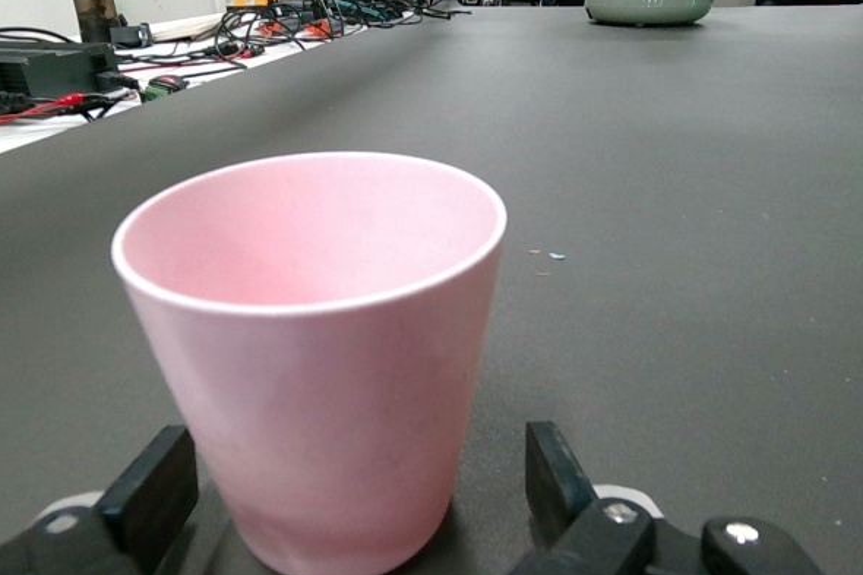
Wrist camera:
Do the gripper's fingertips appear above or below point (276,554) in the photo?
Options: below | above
above
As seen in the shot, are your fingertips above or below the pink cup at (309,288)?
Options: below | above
below
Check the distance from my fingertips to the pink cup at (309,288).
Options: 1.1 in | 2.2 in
2.2 in
